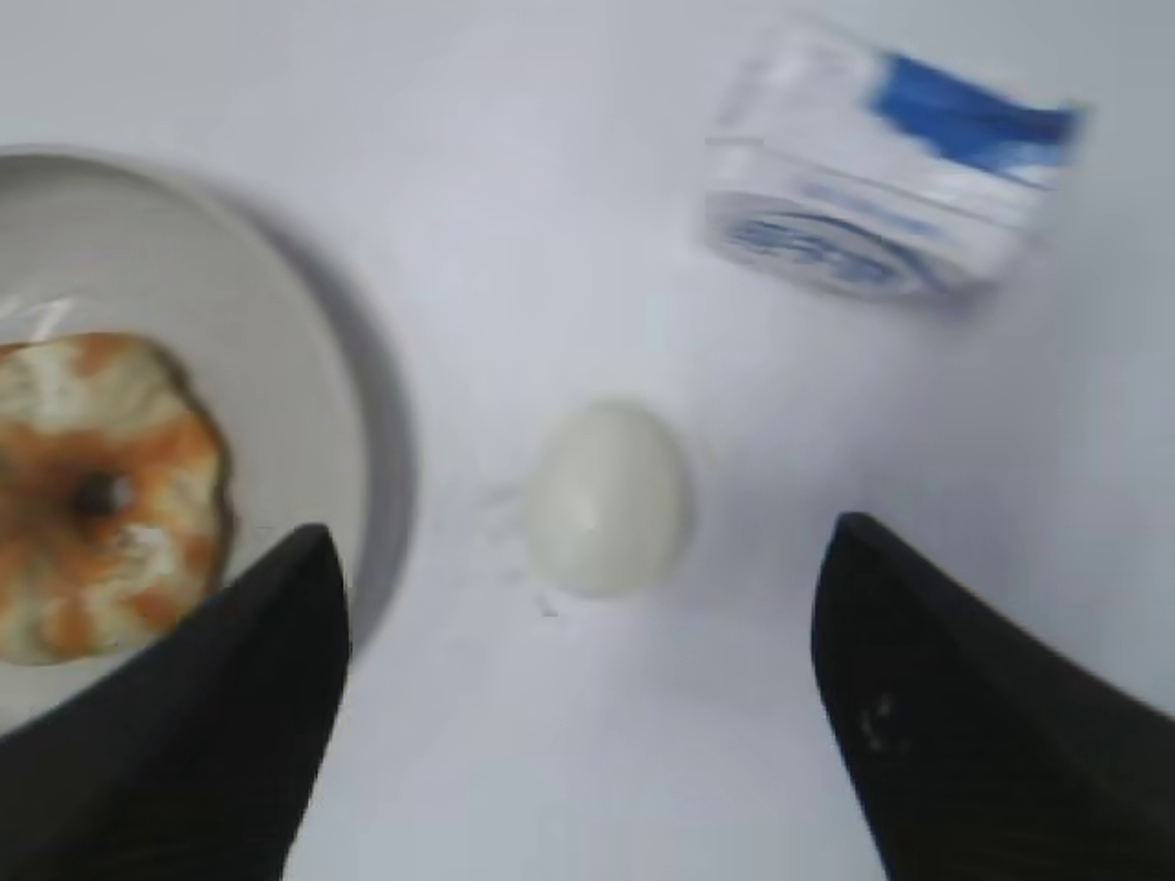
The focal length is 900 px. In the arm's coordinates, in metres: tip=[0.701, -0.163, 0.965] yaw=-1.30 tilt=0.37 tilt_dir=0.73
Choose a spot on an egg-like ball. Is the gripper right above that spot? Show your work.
Egg-like ball: at (610, 498)
Spot straight below the gripper: (665, 429)
Gap right in the picture ≈ -0.018 m
Gap up in the picture ≈ -0.024 m
Picture right, in the arm's axes = (cos(yaw), sin(yaw)) = (cos(-1.30), sin(-1.30)) = (0.267, -0.964)
Picture up, in the arm's axes = (-sin(yaw), cos(yaw)) = (0.964, 0.267)
Move = gap right × picture right + gap up × picture up = -0.018 × (0.267, -0.964) + (-0.024) × (0.964, 0.267) = (-0.028, 0.011) m
Target = tip + move = (0.701, -0.163) + (-0.028, 0.011) = (0.673, -0.152) m
Distance to move = √((-0.028)² + 0.011²) = 0.030 m
Lined up (within 0.02 m)? 0.030 ≥ 0.02, so no
